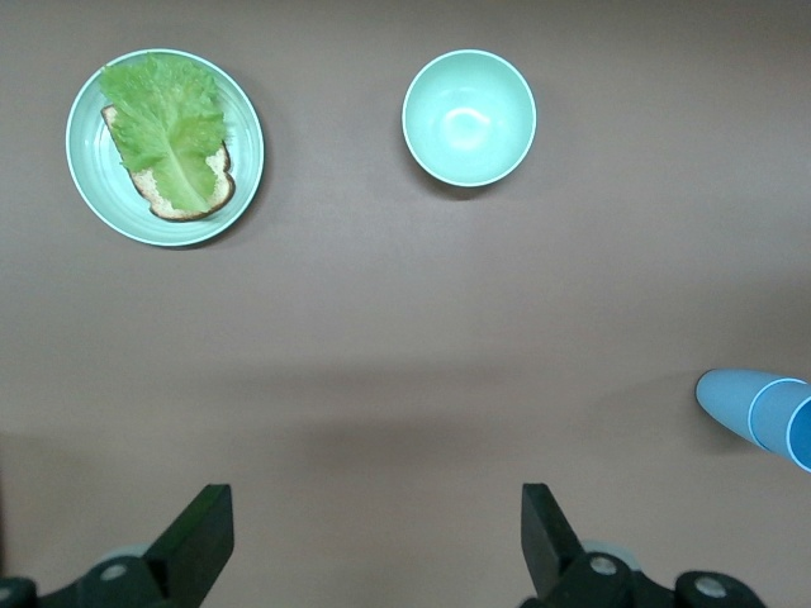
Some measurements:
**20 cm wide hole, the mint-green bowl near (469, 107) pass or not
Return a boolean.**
True

